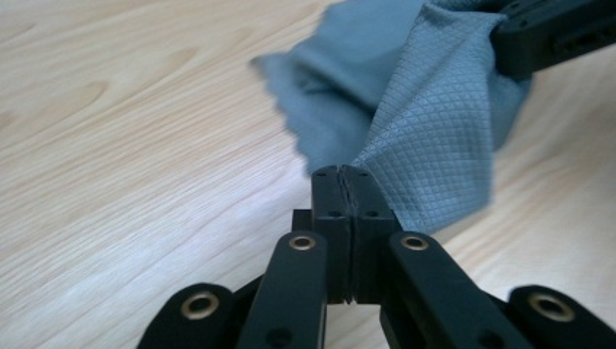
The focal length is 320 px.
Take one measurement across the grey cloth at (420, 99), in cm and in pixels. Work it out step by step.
Real span ≈ 8.3 cm
Opposite edges: (307, 156), (493, 64)
Apparent span = √((493 − 307)² + (156 − 64)²) = 208 px
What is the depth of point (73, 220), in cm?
12.6
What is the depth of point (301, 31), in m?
0.194
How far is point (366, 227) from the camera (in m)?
0.075
